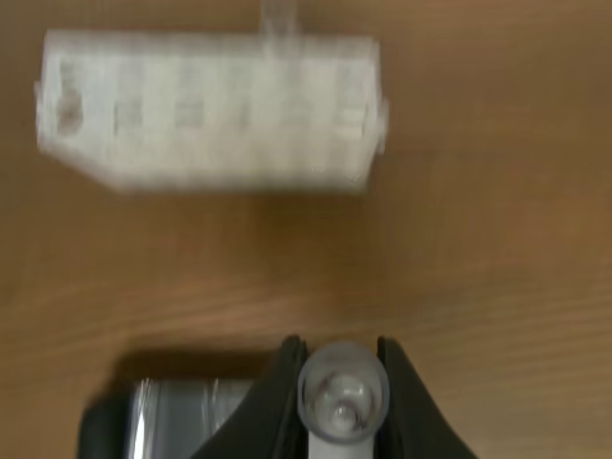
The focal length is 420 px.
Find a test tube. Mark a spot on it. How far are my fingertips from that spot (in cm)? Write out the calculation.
Where the fingertips would meet: pixel (342, 362), depth ≈ 9.9 cm
Test tube: pixel (341, 394), depth ≈ 7.0 cm
Ahead = object depth - fingertip depth = 7.0 - 9.9 = -2.9 cm
Right of the fingertips ≈ 0.0 cm
Down from the fingertips ≈ -0.4 cm
Straight-line distance = sqrt(ahead^2 + right^2 + down^2) = sqrt((-2.9)^2 + 0.0^2 + (-0.4)^2) = 2.9 cm
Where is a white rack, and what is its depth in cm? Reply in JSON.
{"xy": [209, 107], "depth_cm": 22.1}
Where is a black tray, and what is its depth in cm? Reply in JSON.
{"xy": [107, 427], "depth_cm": 25.4}
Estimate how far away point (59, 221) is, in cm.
29.5
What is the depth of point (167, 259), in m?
0.294
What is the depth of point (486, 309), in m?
0.301
